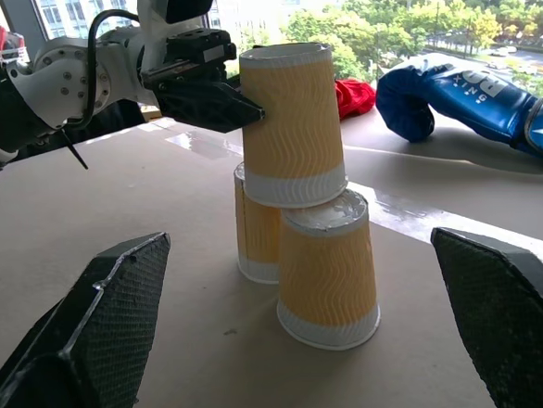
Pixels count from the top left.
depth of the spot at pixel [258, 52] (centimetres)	21.3
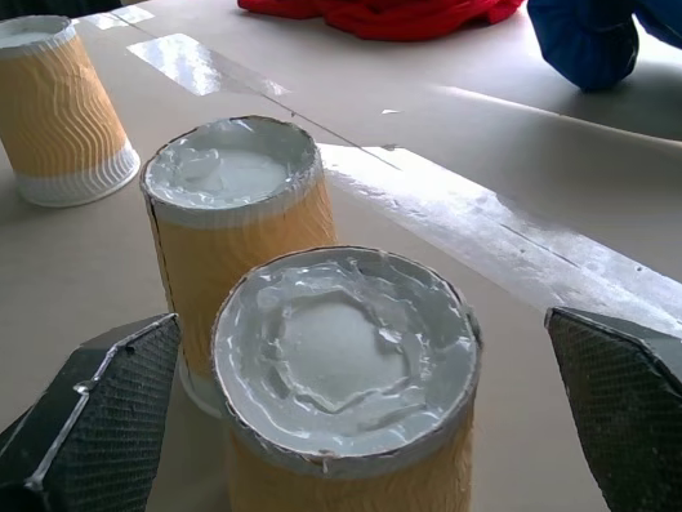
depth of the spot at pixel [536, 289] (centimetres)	21.5
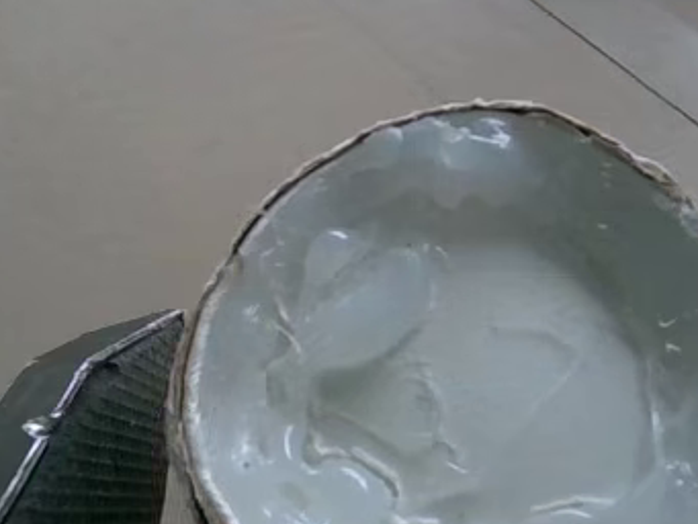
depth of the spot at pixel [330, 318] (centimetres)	9.1
